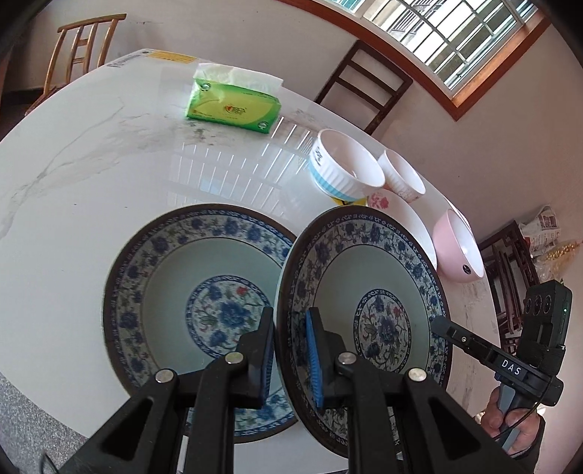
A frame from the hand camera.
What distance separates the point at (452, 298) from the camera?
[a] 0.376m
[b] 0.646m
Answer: a
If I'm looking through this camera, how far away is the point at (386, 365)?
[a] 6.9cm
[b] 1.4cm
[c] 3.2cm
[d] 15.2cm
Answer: d
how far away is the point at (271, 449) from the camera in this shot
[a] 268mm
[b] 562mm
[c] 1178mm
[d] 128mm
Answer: d
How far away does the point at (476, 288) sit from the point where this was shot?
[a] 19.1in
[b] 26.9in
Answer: a
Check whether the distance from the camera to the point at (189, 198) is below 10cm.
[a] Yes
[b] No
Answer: b
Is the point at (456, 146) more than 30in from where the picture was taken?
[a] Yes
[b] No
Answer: a
